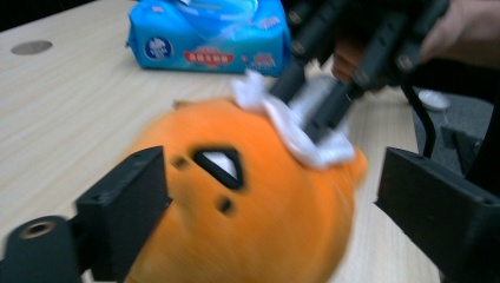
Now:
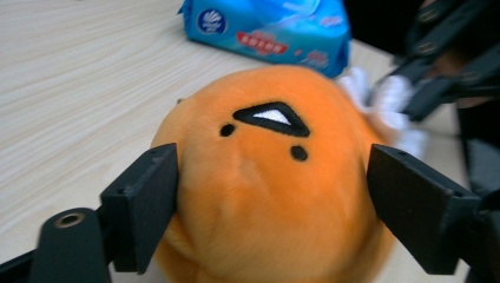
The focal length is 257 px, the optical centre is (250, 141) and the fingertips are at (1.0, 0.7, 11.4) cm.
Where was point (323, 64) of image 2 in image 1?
[270, 63]
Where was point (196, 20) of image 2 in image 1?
[143, 50]
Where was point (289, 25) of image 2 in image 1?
[229, 35]
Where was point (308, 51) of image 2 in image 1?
[253, 54]
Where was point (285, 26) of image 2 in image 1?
[226, 37]
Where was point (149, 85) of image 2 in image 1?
[107, 121]
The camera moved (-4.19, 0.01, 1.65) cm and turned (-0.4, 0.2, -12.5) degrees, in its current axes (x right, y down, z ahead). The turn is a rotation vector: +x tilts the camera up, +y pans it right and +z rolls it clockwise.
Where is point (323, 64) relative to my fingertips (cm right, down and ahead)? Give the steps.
In image 1: (270, 63)
Lens distortion: small
Corrected for the turn = (270, 63) rotated by (0.4, -0.2, 12.5) degrees = (286, 67)
Disparity in x = 286 − 323 = -37 px
Pixels from centre = 286 − 250 = 36 px
Depth = (focal length × move right − pixels from centre × move ahead) ÷ disparity = (257 × (-4.19) − 36 × 1.65) ÷ (-37) = (-1076.83 − 59.4) ÷ (-37) = -1136.23 ÷ (-37) = 30.7 cm
Right of the camera ≈ 8.9 cm
Down from the camera ≈ -9.3 cm
Offset = (right, down, depth) − fingertips = (8.9, -9.3, 30.7) − (1.0, 0.7, 11.4) = (7.9, -10.0, 19.3) cm
If I closed now, would that point be between the fingertips? no
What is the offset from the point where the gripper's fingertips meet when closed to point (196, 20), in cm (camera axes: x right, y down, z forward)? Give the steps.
In image 1: (143, 50)
Lens distortion: small
Corrected for the turn = (143, 50) rotated by (0.4, -0.2, 12.5) degrees = (164, 27)
Disparity in x = 164 − 196 = -32 px
Pixels from centre = 164 − 250 = -86 px
Depth = (focal length × move right − pixels from centre × move ahead) ÷ disparity = (257 × (-4.19) − (-86) × 1.65) ÷ (-32) = (-1076.83 − (-141.9)) ÷ (-32) = -934.93 ÷ (-32) = 29.2 cm
Right of the camera = (x − centre x) × depth ÷ focal length = (196 − 250) × 29.2 ÷ 257 = -6.1 cm
Down from the camera = (y − centre y) × depth ÷ focal length = (20 − 141) × 29.2 ÷ 257 = -13.7 cm
Offset = (right, down, depth) − fingertips = (-6.1, -13.7, 29.2) − (1.0, 0.7, 11.4) = (-7.1, -14.4, 17.8) cm
If I closed now, would that point be between the fingertips? no
